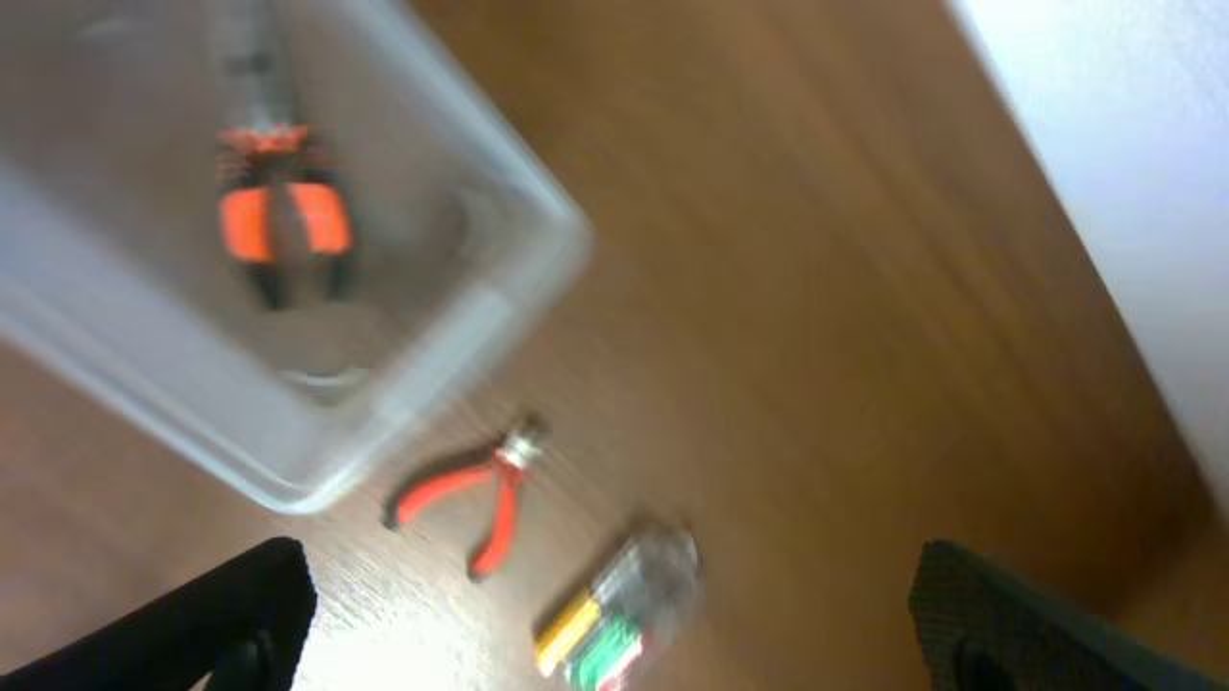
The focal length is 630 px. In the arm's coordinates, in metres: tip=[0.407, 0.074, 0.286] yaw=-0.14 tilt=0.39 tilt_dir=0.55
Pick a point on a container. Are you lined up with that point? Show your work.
Container: pixel (289, 394)
Spot straight below the gripper: (473, 336)
Error right in the image ~ -0.099 m
Error up in the image ~ -0.043 m
Image right, in the arm's axes = (cos(yaw), sin(yaw)) = (cos(-0.14), sin(-0.14)) = (0.990, -0.140)
Image up, in the arm's axes = (-sin(yaw), cos(yaw)) = (0.140, 0.990)
Move = error right * image right + error up * image up = -0.099 * (0.990, -0.140) + (-0.043) * (0.140, 0.990) = (-0.104, -0.029) m
Target = tip + move = (0.407, 0.074) + (-0.104, -0.029) = (0.303, 0.045) m
Length of the move = sqrt((-0.104)**2 + (-0.029)**2) = 0.108 m
Lined up (within 0.02 m)? 0.108 >= 0.02, so no
